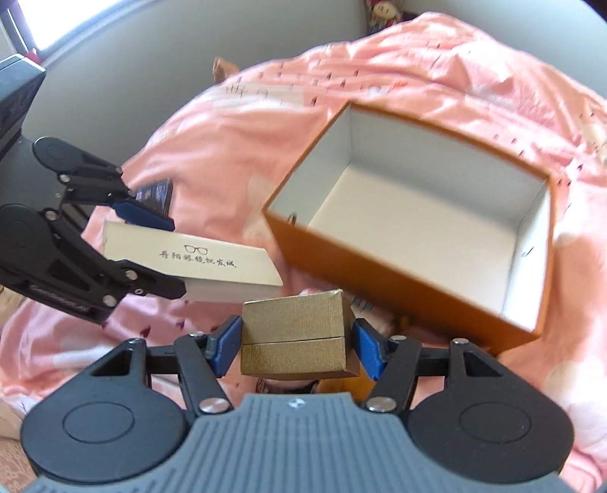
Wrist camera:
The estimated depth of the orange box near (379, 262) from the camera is 9.7in.
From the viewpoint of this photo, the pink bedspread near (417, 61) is 21.3in away.
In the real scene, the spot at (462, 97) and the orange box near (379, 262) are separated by 21.3in, point to point.
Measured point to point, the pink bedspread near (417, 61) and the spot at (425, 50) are 2.4in apart.
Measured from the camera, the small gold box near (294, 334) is 5.1in away.
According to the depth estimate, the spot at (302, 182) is 13.8in from the camera.
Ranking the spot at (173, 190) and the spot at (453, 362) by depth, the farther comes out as the spot at (173, 190).
